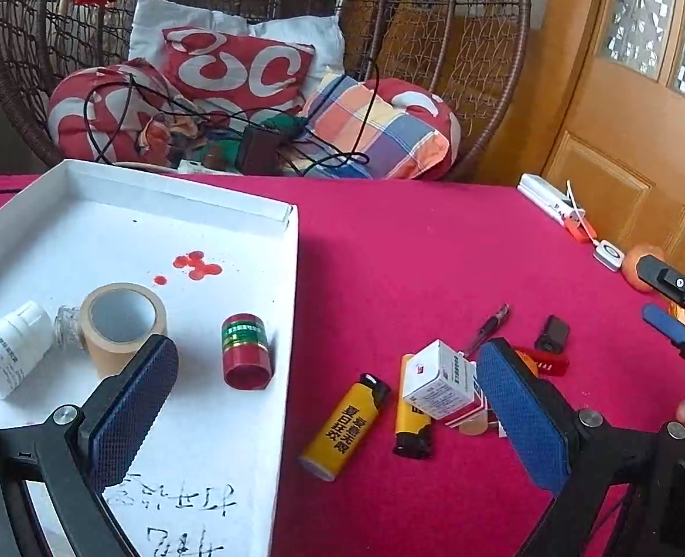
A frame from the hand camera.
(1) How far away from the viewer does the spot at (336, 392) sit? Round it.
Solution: Roughly 23 centimeters.
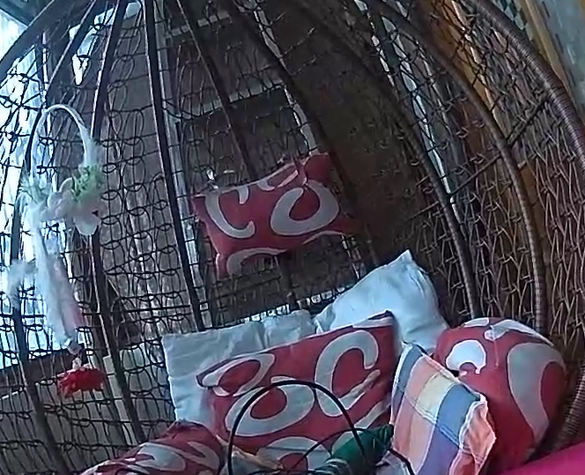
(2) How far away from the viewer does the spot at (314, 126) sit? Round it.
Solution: Roughly 110 centimeters.
